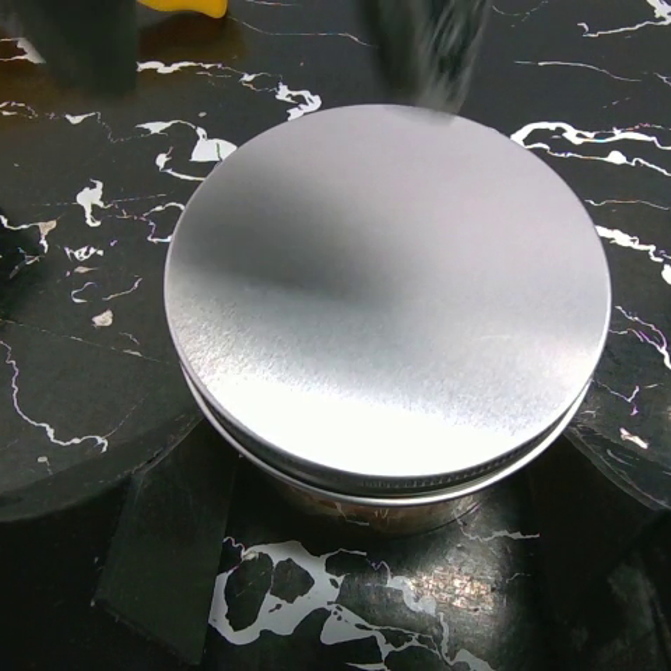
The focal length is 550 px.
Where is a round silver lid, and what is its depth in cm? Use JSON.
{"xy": [387, 283], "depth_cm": 9.7}
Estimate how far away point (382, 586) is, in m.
0.136
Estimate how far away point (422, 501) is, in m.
0.091
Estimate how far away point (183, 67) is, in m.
0.237
